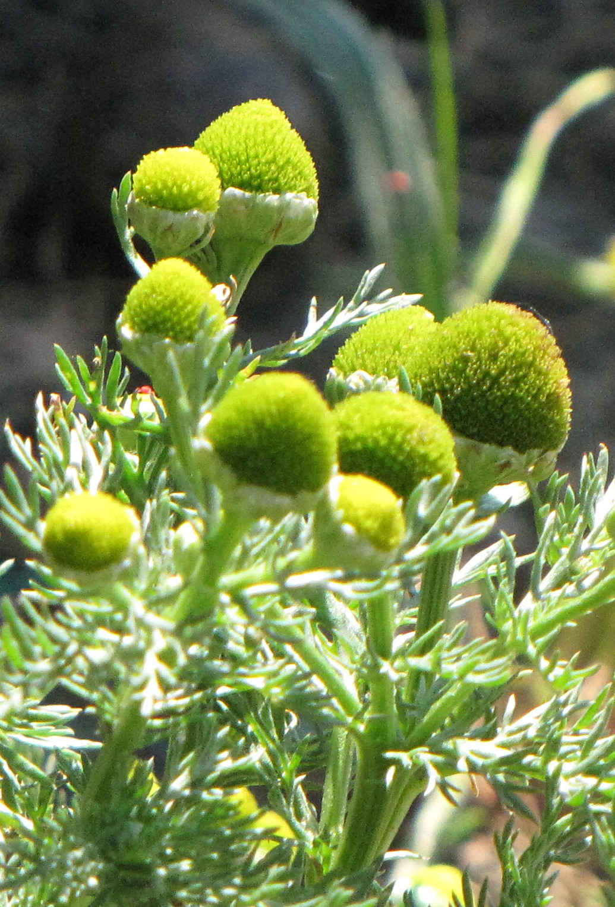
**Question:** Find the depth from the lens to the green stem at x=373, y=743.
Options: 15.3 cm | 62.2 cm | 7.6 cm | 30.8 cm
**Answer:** 7.6 cm

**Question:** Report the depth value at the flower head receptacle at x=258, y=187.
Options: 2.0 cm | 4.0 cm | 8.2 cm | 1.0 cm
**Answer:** 8.2 cm

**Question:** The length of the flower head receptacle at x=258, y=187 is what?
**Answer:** 1.1 cm.

